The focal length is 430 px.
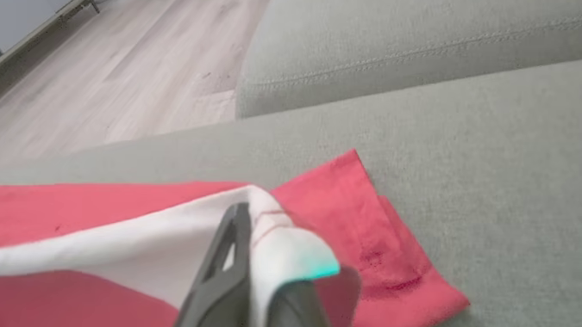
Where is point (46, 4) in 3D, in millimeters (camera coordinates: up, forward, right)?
(939, 2390, -1432)

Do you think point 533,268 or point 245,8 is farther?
point 245,8

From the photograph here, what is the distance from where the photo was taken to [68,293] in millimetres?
148

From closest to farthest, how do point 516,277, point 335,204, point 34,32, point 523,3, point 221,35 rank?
point 516,277 < point 335,204 < point 523,3 < point 221,35 < point 34,32

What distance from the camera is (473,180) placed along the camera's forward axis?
26.0 centimetres

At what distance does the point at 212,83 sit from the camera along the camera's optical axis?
4.548 ft

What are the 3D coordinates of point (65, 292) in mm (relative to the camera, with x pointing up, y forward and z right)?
(-48, 148, -83)

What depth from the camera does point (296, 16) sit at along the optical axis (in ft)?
2.026

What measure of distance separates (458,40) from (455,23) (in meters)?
0.022

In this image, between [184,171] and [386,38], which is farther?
[386,38]

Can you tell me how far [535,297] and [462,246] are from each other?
0.040 meters

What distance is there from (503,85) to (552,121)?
6.5cm

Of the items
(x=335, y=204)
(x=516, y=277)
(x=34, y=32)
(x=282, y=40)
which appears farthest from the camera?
(x=34, y=32)

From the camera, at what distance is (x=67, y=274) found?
14.3 cm

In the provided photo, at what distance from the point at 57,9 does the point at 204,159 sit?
8.699ft

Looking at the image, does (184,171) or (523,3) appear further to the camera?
(523,3)

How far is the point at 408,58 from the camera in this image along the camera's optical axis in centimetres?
49.7

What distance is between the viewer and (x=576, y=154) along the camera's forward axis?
0.843 ft

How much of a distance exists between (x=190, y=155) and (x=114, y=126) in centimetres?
111.7

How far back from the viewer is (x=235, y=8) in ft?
6.253

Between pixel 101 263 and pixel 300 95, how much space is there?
0.427m

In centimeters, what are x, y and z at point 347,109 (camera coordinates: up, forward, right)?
(4.7, 38.1, 4.8)

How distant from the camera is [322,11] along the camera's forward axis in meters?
0.593
